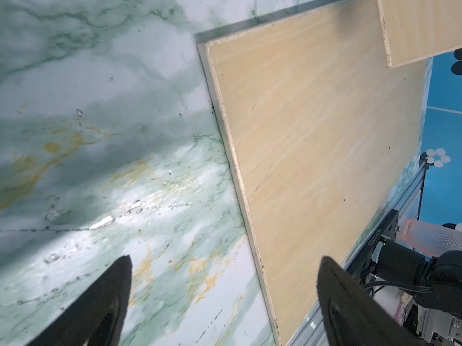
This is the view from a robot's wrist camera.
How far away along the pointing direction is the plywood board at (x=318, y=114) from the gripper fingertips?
0.143 m
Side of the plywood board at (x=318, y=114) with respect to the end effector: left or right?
Right
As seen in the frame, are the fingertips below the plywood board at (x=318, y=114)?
Yes
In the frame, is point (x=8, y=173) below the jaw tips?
No
